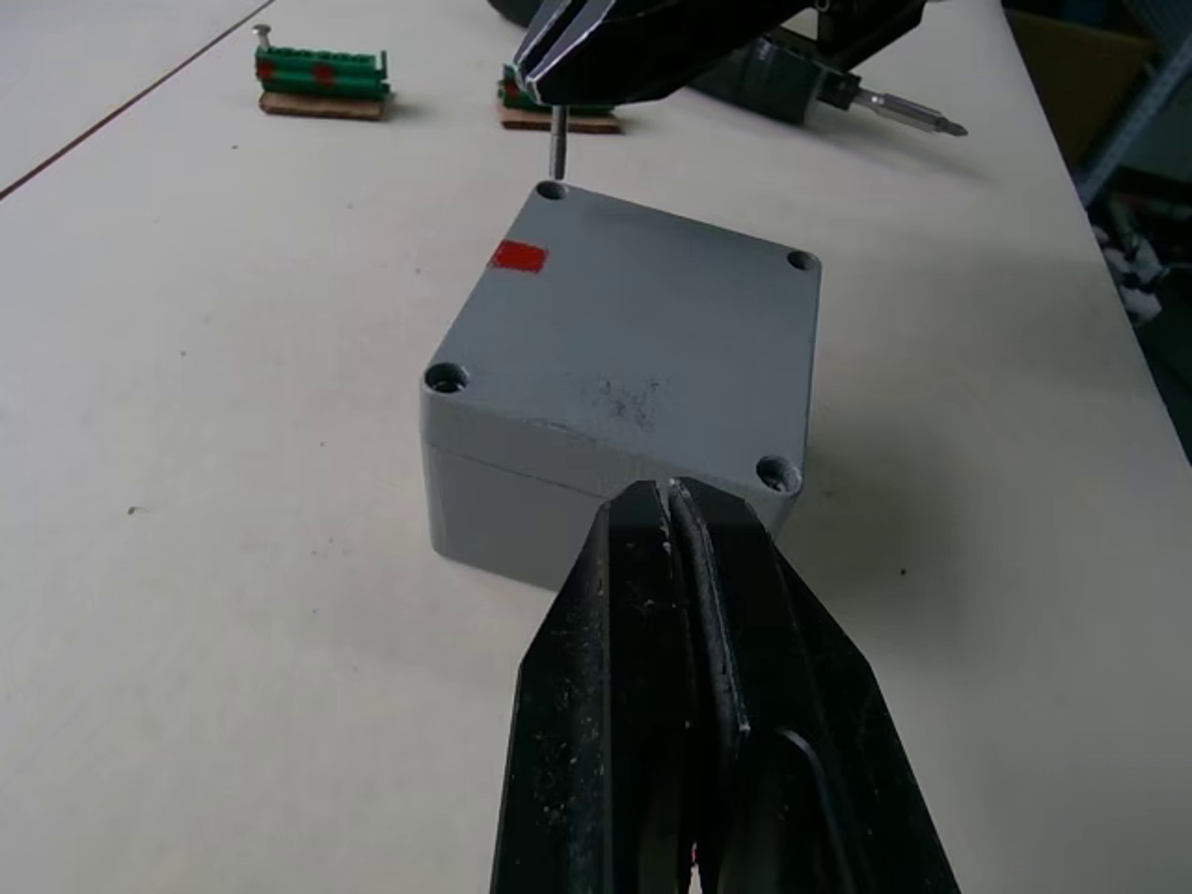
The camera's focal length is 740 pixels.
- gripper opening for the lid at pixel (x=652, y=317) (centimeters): 7
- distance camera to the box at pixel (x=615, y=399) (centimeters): 14
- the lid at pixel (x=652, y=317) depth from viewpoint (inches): 6
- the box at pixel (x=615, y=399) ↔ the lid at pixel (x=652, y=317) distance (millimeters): 25
